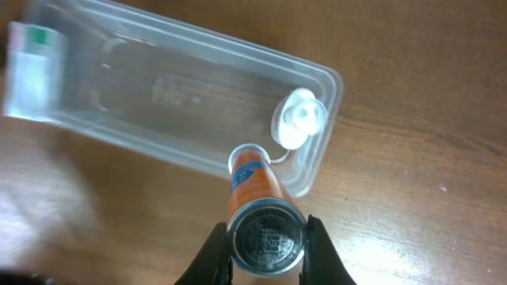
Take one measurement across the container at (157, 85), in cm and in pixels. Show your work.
Real size: about 18.8 cm
Edge pixels: (149, 154), (187, 23)
Size in pixels = sqrt((187 - 149)^2 + (154 - 23)^2) = 136 px
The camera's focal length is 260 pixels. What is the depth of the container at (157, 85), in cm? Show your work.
Distance = focal length * real size / size in pixels = 260 * 18.8 / 136 = 35.9 cm
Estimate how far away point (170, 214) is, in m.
0.368
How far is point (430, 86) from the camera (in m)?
0.340
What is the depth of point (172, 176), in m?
0.364
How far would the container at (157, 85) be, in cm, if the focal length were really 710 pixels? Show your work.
Distance = focal length * real size / size in pixels = 710 * 18.8 / 136 = 98.1 cm
